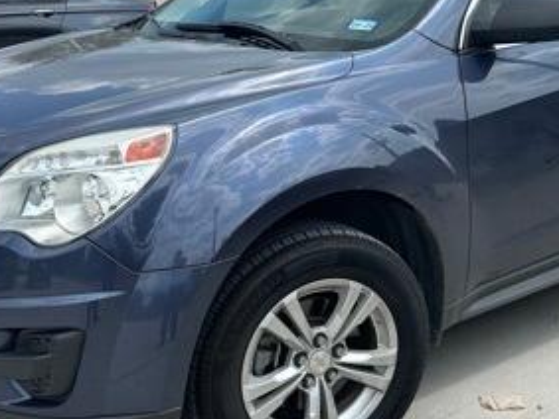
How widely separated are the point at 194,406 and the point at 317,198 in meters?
0.66

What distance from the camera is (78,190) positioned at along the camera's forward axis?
2.55 metres

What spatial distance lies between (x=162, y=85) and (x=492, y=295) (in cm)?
140

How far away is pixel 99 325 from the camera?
249 centimetres

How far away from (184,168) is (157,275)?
29cm

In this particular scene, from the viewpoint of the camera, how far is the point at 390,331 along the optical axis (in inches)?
118

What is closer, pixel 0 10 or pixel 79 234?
pixel 79 234

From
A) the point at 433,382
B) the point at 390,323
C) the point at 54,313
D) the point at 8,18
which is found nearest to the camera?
the point at 54,313

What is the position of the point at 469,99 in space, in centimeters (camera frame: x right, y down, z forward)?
(62, -36, 317)

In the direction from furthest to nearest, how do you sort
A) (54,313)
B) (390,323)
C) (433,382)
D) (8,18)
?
(8,18) → (433,382) → (390,323) → (54,313)

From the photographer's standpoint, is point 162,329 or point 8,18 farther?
point 8,18

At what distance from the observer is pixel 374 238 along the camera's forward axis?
3.04 m

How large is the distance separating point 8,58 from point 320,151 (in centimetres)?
137

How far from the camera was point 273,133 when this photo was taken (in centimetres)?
273

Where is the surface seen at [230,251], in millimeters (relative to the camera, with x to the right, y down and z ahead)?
(-127, 111, 2592)

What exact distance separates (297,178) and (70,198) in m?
0.60

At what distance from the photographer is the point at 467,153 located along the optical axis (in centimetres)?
315

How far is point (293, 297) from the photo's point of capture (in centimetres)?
276

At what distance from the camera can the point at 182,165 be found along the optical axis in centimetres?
258

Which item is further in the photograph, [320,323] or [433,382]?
[433,382]

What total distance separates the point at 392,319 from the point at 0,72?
1489 mm

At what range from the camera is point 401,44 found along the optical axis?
311 centimetres

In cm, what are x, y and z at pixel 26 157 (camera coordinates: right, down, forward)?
(-65, -13, 259)
